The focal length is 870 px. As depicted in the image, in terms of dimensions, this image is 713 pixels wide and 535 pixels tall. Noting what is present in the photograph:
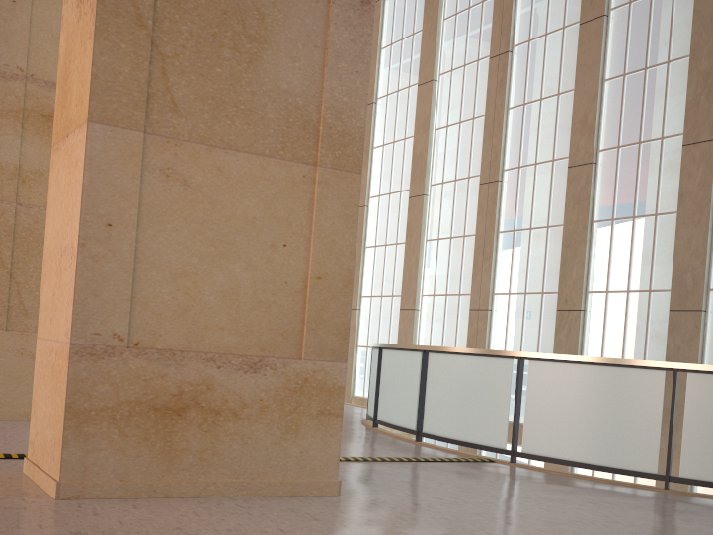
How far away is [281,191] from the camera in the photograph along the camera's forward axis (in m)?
9.21

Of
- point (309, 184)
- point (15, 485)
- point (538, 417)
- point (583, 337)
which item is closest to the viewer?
point (15, 485)

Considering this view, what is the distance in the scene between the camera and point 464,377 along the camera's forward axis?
579 inches

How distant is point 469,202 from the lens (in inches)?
998

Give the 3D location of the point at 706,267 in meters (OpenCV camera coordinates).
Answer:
(7.11, 0.04, 18.36)

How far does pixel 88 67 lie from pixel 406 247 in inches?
775

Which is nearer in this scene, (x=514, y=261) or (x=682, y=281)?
(x=682, y=281)

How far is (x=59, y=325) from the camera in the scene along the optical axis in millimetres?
8333

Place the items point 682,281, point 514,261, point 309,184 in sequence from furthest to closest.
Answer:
point 514,261 > point 682,281 > point 309,184

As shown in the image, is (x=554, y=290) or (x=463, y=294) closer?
(x=554, y=290)

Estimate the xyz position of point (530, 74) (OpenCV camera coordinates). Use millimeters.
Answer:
(4549, -5028, 23852)

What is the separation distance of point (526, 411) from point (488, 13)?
1536cm

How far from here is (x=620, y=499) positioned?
1085 centimetres

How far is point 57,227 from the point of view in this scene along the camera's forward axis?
8787mm

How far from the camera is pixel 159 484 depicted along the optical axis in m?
8.29

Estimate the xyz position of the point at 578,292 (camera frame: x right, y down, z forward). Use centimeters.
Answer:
(526, 62, 2119)

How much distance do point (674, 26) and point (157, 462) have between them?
16.3 metres

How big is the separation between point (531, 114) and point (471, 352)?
10.8 meters

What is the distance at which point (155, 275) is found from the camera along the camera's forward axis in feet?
27.7

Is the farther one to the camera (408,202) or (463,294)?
(408,202)

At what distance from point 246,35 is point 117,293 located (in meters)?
2.97

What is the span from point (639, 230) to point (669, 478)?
906 centimetres

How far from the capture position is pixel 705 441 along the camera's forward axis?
11.9 meters
